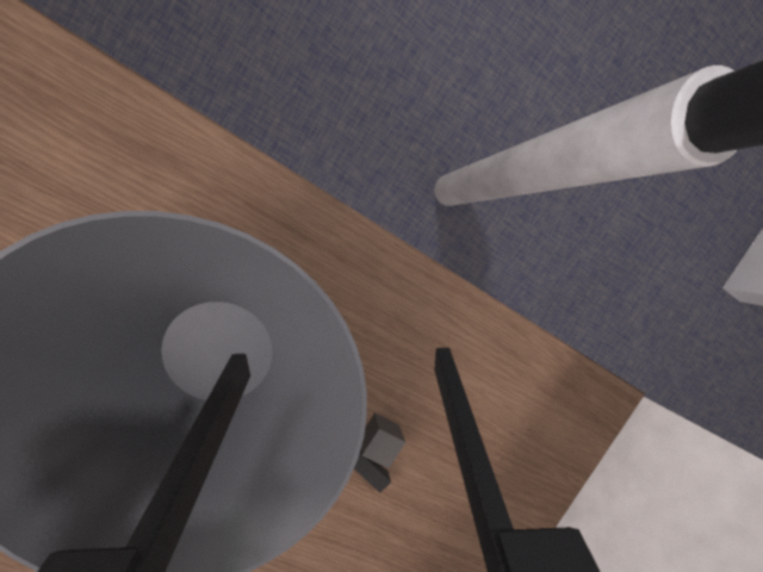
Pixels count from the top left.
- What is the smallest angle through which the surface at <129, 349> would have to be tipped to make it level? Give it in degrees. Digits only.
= 57
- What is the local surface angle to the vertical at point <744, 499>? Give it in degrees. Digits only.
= 0
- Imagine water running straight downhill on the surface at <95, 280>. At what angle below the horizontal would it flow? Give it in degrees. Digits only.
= 58
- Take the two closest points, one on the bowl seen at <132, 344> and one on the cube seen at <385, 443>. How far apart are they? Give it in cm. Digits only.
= 8
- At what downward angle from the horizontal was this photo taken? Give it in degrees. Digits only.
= 77
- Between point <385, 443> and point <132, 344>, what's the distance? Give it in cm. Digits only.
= 23
